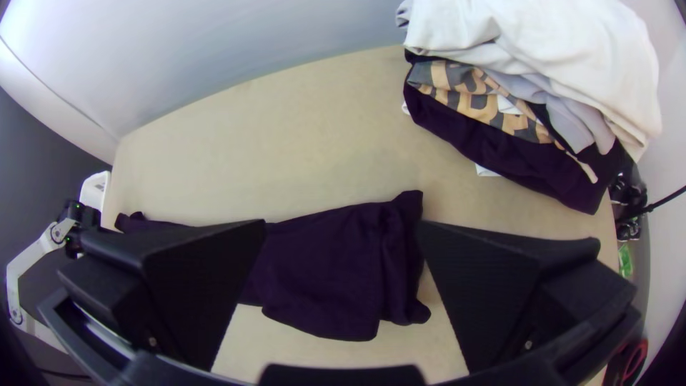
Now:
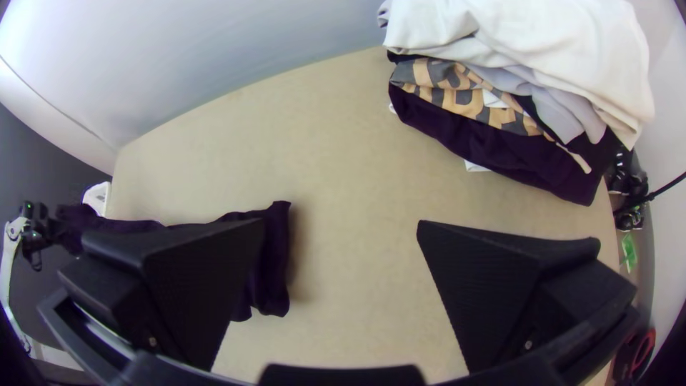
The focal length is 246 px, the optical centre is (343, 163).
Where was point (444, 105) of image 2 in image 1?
[459, 108]
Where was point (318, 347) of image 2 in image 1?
[321, 348]
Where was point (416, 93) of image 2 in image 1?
[432, 95]
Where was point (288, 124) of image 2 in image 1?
[297, 119]
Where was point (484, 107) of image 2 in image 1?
[498, 113]
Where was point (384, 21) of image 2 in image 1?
[403, 20]
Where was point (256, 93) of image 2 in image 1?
[264, 87]
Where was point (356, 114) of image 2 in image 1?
[367, 112]
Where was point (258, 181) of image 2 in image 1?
[264, 177]
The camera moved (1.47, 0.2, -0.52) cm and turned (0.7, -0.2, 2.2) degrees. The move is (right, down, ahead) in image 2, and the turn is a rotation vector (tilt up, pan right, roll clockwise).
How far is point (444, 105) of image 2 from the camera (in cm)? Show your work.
Match in image 1: (459, 108)
Lens distortion: too large to triangulate
Estimated depth ≈ 25.7 cm
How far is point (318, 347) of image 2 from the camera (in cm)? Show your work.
Match in image 1: (321, 348)
Lens distortion: too large to triangulate
Estimated depth ≈ 24.9 cm
